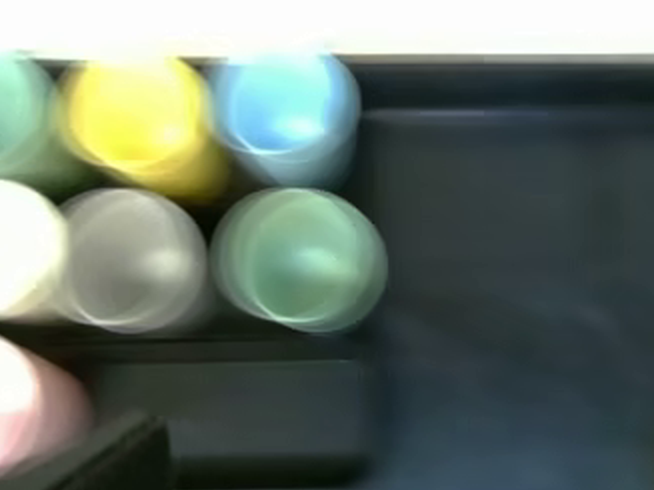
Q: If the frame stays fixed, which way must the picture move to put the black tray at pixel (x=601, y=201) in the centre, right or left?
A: Left
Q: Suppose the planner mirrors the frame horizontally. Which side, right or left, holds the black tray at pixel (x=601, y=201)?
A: Left
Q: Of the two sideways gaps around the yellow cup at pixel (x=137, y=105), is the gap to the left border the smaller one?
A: Yes
